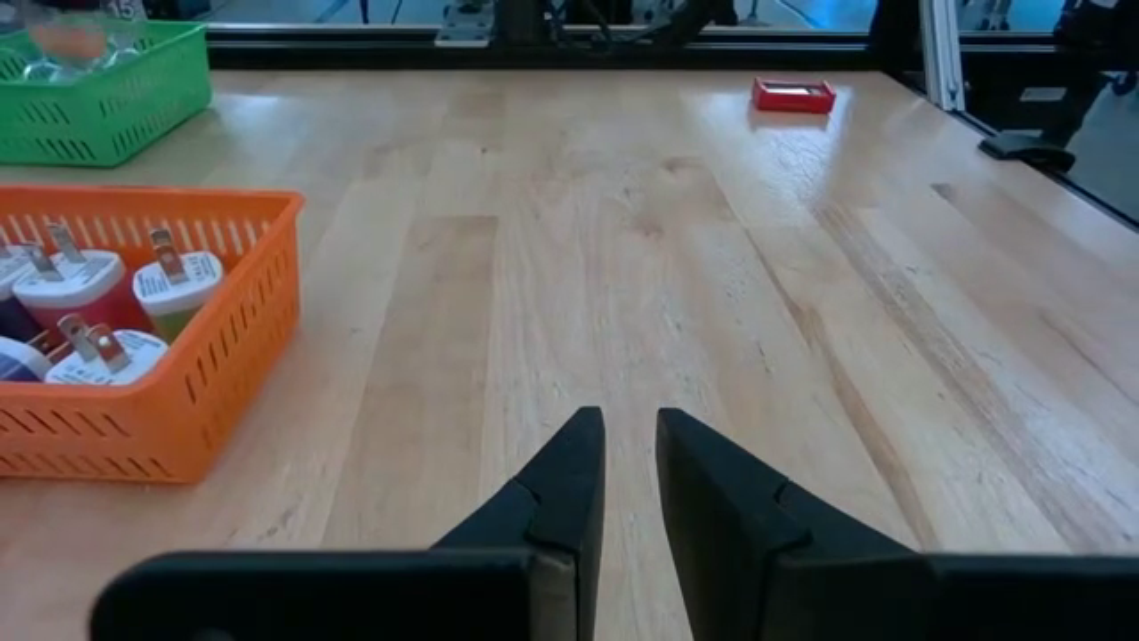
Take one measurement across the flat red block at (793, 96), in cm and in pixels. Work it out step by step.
Physical size ≈ 6.4 cm
Edges: (751, 95), (833, 98)
Apparent size = sqrt((833 - 751)^2 + (98 - 95)^2) = 82 px
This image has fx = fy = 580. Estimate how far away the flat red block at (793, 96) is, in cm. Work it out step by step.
Depth = focal length * physical size / apparent size = 580 * 6.4 / 82 = 45.3 cm
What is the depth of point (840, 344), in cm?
25.0
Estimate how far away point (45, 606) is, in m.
0.16
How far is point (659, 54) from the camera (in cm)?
54.4
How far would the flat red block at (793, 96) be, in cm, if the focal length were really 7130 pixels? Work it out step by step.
Depth = focal length * physical size / apparent size = 7130 * 6.4 / 82 = 556.5 cm
